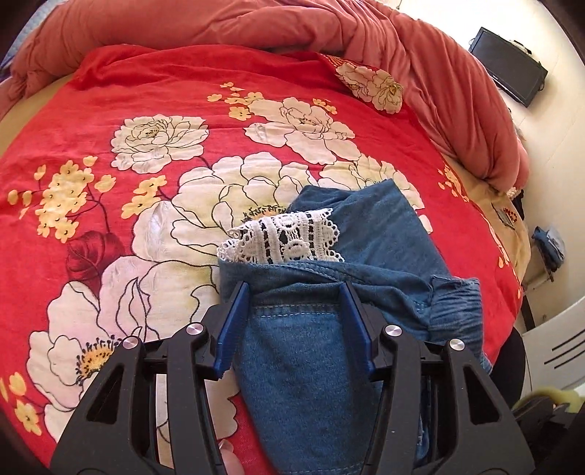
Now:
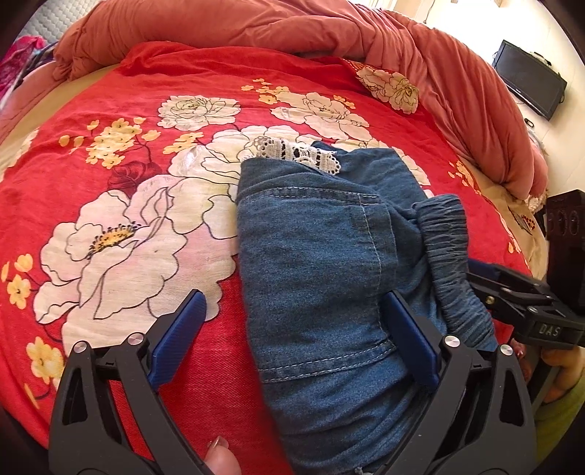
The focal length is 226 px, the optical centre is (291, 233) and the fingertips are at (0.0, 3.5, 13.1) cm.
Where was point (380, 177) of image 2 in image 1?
[383, 224]
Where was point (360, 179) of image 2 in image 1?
[362, 235]
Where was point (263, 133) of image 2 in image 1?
[239, 169]
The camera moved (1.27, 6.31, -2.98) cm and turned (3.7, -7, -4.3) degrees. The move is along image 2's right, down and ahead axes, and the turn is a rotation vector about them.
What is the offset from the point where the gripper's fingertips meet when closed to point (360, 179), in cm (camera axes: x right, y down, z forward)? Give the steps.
Same point in image 1: (362, 235)
Lens distortion: small
With the camera's turn undone = (362, 235) rotated by (-3.7, 7, 4.3) degrees = (393, 257)
Parallax in y = 257 - 179 = 78 px
Pixels from centre = 257 - 233 = 24 px
Depth = (focal length * move down - pixels from centre * move ahead) / parallax = (226 * 6.31 - 24 * (-2.98)) / 78 = (1426.06 - (-71.52)) / 78 = 1497.58 / 78 = 19.2 cm
Right of the camera ≈ 6.2 cm
Down from the camera ≈ -4.9 cm
Offset = (right, down, depth) - fingertips = (6.2, -4.9, 19.2) - (0.0, 3.5, 13.1) = (6.2, -8.4, 6.1) cm
Would closing now pinch that exact spot? no
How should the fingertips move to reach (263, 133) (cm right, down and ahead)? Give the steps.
Same point in image 1: (239, 169)
Lens distortion: too large to triangulate
Estimated depth ≈ 23.1 cm
Right of the camera ≈ -3.1 cm
Down from the camera ≈ -11.1 cm
Offset = (right, down, depth) - fingertips = (-3.1, -11.1, 23.1) - (0.0, 3.5, 13.1) = (-3.1, -14.6, 10.0) cm
Would closing now pinch that exact spot? no
